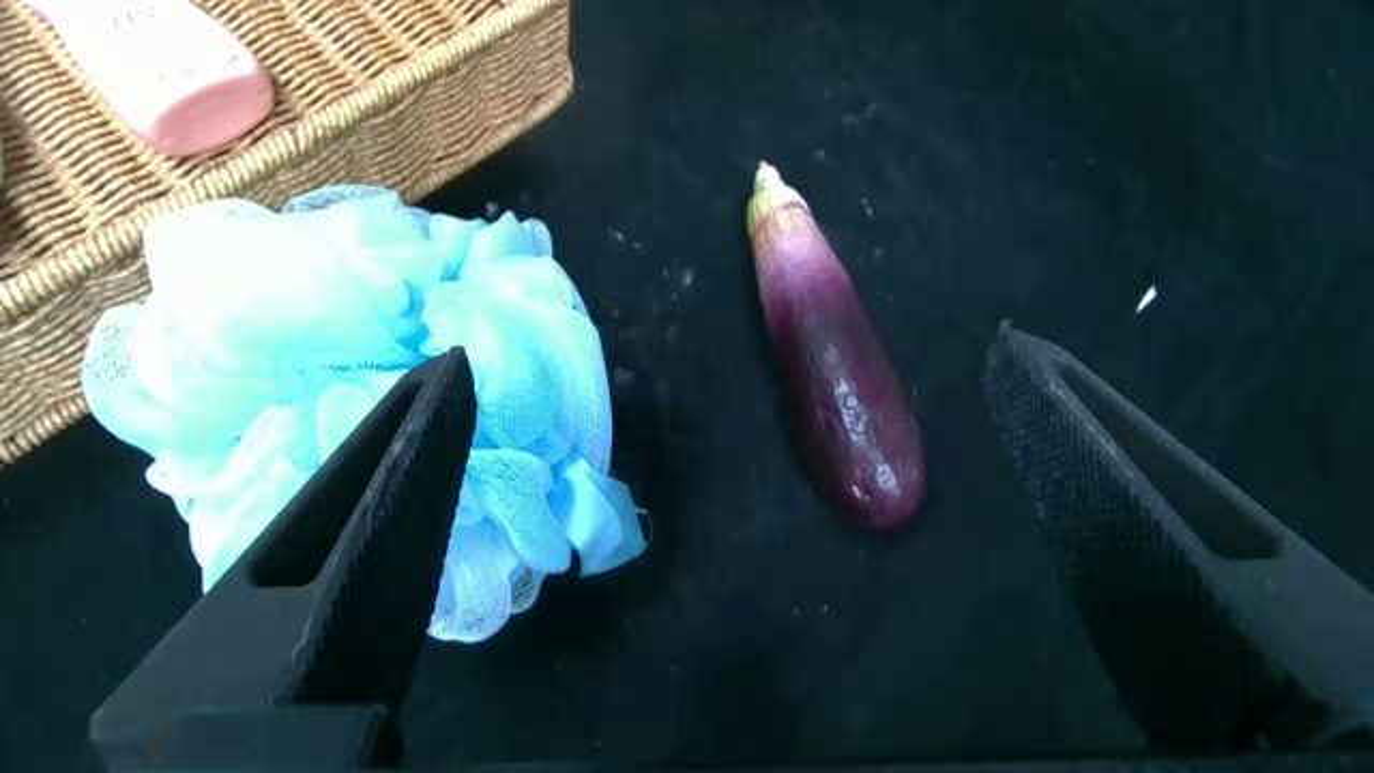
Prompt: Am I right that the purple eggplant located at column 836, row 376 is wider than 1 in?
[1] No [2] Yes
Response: 2

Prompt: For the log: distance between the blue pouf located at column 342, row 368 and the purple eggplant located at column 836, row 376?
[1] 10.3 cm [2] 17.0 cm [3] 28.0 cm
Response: 2

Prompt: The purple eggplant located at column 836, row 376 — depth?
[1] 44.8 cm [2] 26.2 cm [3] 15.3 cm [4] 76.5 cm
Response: 2

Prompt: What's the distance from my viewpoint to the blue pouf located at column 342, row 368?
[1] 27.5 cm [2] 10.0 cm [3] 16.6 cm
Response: 3

